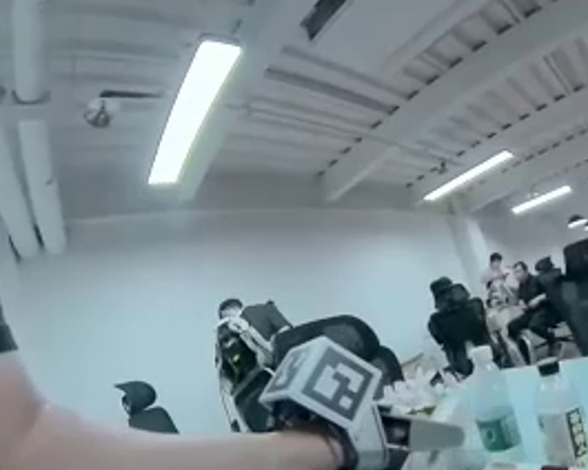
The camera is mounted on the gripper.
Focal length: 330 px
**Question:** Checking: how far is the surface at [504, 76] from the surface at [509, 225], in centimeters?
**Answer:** Around 295.3 cm.

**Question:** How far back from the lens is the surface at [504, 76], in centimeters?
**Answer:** 242.0 cm from the camera.

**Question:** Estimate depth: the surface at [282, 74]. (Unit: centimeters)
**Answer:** I'd say 263.0 cm.

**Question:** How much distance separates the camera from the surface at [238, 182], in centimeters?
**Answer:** 362.2 cm or so.

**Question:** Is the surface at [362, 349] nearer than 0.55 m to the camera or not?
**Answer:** No.

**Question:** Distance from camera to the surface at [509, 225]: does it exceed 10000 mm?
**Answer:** No.

